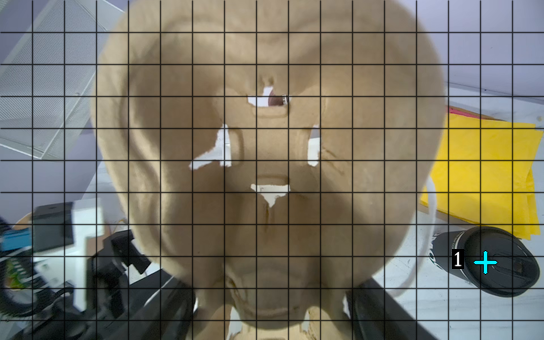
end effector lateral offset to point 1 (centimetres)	right 31.0
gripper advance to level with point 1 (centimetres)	11.8
